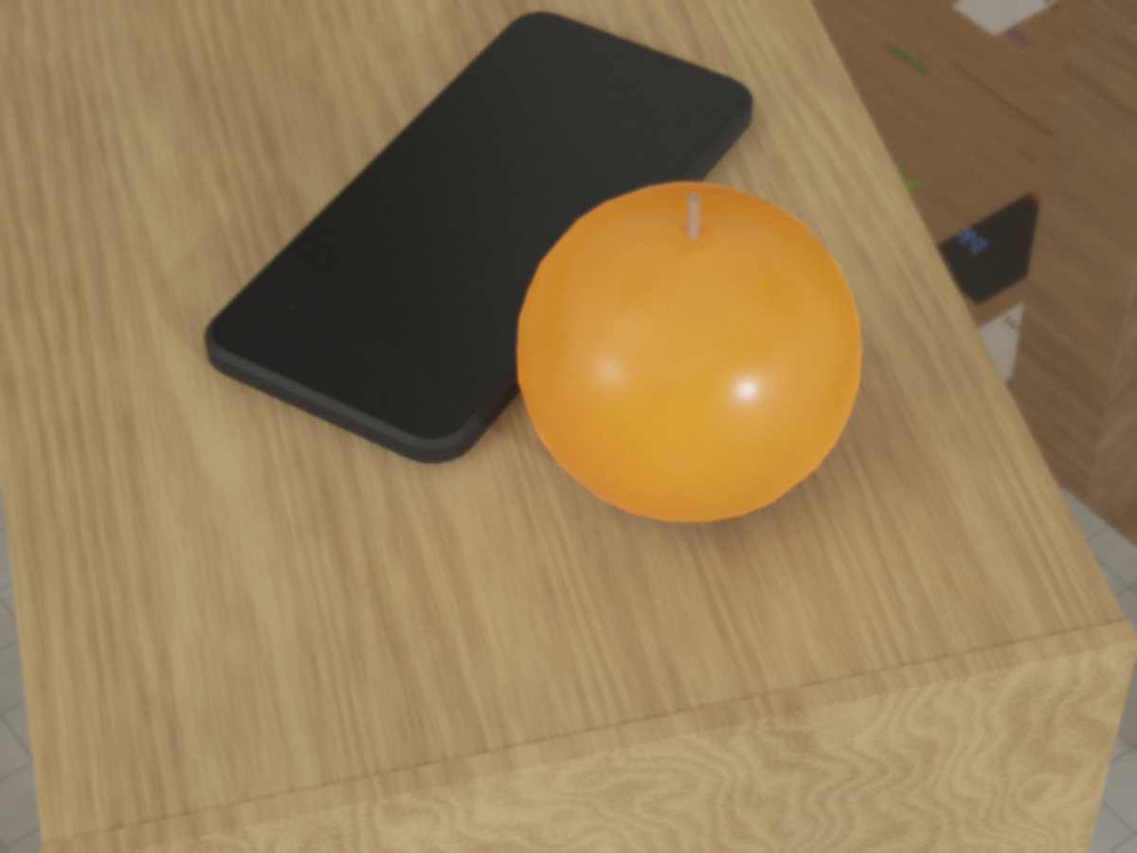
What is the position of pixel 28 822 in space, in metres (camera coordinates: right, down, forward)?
(-0.191, 0.140, 0.880)

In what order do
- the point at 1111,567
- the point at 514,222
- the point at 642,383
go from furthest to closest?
the point at 1111,567, the point at 514,222, the point at 642,383

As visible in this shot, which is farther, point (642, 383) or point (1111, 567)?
point (1111, 567)

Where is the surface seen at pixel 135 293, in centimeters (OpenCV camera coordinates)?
(-10.4, -3.2, 59.8)

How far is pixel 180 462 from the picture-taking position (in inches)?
22.03

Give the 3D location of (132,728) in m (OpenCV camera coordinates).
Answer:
(-0.089, 0.062, 0.509)

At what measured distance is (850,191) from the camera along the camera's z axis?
619 mm

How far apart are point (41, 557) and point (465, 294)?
11.7 cm

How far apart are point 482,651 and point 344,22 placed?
219 millimetres

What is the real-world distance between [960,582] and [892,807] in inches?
2.09

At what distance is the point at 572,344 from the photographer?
0.507 m

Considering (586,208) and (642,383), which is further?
(586,208)

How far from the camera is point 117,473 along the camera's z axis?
55.8cm

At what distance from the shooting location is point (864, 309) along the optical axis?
590mm

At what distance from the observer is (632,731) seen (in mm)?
506

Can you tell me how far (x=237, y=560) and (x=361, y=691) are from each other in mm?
46

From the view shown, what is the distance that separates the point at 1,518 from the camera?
97.8 cm

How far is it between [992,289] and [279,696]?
6.263ft

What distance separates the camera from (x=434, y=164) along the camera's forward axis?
2.021 feet

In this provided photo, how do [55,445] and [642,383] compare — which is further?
[55,445]

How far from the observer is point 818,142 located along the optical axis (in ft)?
2.074

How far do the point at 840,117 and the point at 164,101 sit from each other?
0.576 feet

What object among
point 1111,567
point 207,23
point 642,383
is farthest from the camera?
point 1111,567
